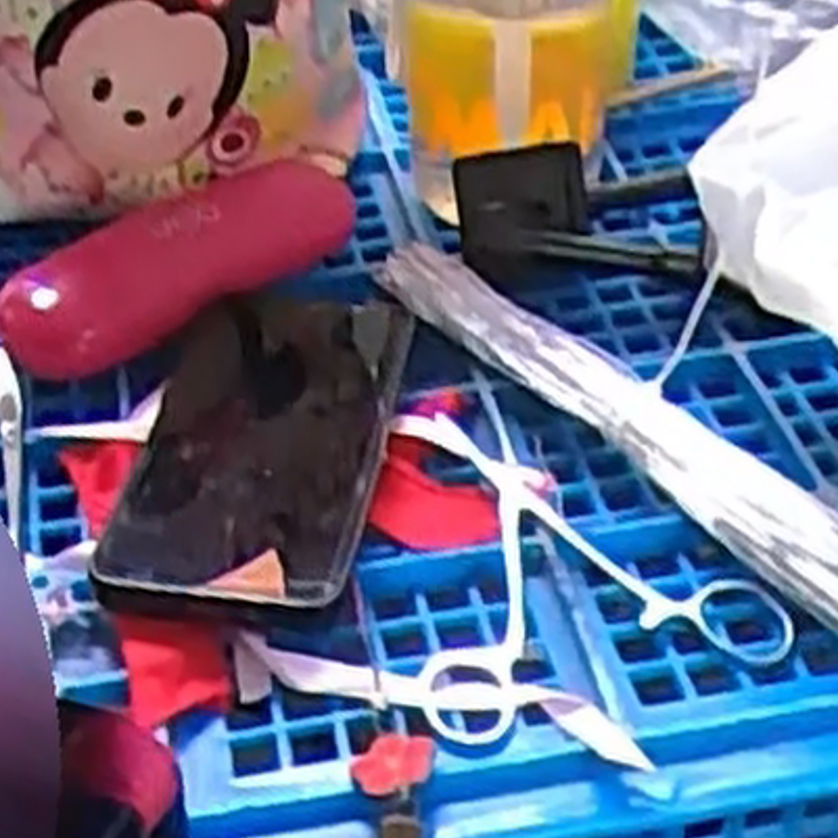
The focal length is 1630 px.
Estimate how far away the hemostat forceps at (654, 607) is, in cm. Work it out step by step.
Edge pixels: (393, 427), (793, 650)
Physical span ≈ 14.4 cm
Span in pixels = √((793 − 393)² + (650 − 427)²) = 458 px
Depth = focal length × physical span / span in pixels = 1630 × 14.4 / 458 = 51.2 cm
